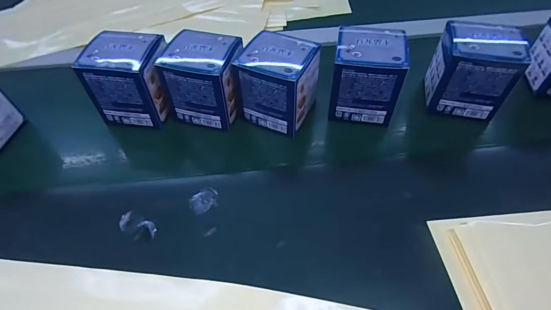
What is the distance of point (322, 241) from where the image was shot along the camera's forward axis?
1.042ft

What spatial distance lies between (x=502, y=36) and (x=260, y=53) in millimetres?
283

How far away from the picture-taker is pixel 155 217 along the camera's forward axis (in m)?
0.34

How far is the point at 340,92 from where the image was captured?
38.6cm

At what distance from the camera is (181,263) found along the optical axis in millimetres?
301

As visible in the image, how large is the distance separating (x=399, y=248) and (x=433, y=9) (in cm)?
112.0

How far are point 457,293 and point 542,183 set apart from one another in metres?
0.28

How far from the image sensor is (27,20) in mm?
594

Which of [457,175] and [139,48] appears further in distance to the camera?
[457,175]

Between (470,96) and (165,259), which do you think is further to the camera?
(470,96)

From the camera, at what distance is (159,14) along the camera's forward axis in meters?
0.57

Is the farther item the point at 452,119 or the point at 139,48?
the point at 452,119

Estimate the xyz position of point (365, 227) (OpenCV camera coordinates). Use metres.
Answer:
(0.093, 0.075, 0.324)

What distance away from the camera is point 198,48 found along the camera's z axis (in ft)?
1.23

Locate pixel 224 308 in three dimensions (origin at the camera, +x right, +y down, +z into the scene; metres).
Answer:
(-0.043, 0.129, 0.264)

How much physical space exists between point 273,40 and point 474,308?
341 mm

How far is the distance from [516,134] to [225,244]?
493 mm

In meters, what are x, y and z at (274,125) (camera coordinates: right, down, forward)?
(-0.001, -0.038, 0.405)

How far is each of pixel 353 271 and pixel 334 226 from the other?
5.1cm

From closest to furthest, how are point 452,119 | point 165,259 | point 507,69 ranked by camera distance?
1. point 165,259
2. point 507,69
3. point 452,119

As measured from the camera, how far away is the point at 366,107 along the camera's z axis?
1.297 ft

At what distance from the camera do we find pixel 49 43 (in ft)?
1.76

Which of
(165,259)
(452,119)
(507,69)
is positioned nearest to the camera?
(165,259)
